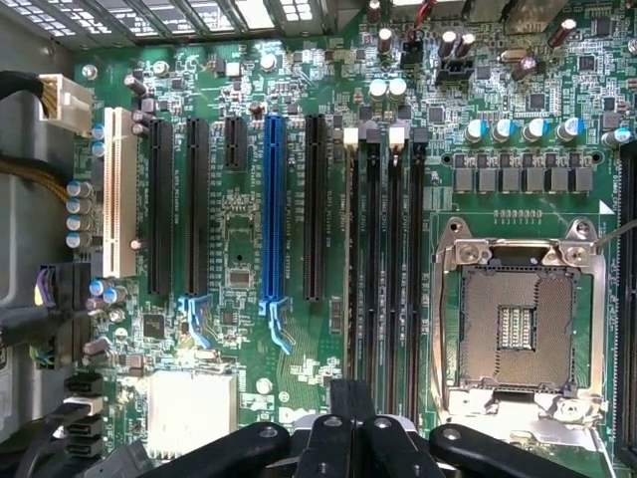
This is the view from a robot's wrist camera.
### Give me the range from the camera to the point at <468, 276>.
18cm

